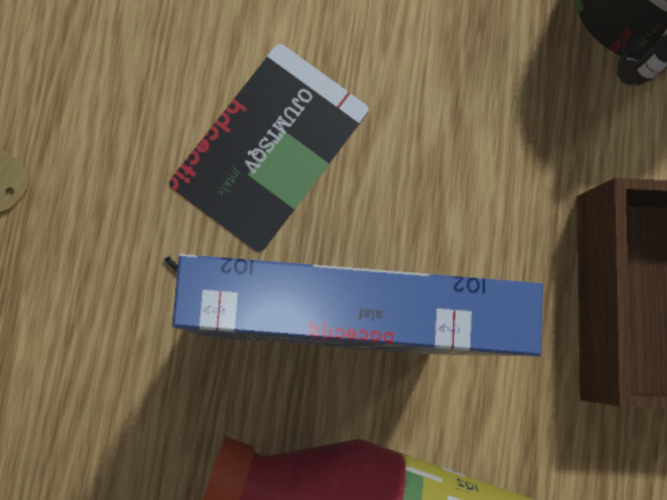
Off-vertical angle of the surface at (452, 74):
90°
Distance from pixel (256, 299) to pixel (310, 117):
172 millimetres
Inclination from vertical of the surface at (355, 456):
26°
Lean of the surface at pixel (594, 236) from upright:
0°
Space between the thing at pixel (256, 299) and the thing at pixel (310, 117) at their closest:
20 millimetres
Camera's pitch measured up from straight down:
9°
